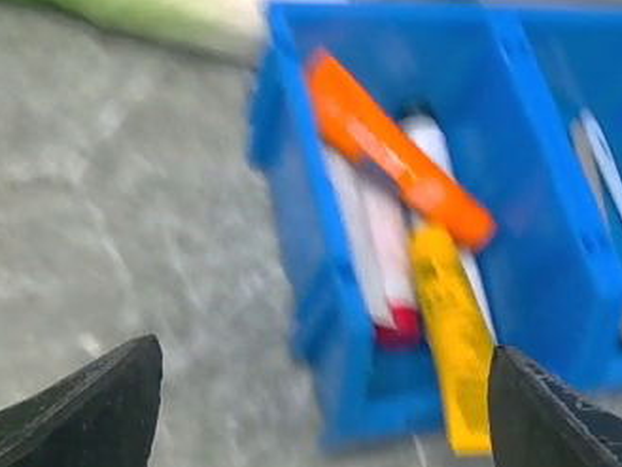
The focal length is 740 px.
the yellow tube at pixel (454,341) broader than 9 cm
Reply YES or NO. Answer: NO
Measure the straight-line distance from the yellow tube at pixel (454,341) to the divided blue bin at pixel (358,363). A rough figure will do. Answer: 8 cm
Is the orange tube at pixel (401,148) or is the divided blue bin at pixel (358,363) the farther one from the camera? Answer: The orange tube
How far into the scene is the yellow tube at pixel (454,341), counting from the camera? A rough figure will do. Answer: 40 cm
